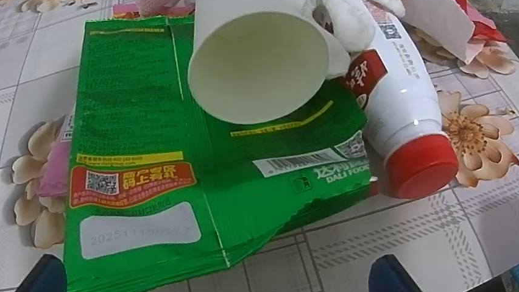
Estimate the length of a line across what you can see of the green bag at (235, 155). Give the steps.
True size ~ 14.5 cm
Edges: (69, 166), (364, 148)
Size in the image = sqrt((364 - 69)**2 + (166 - 148)**2) = 296 px
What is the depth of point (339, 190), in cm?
15.1
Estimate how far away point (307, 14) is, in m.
0.22
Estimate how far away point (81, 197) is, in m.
0.16
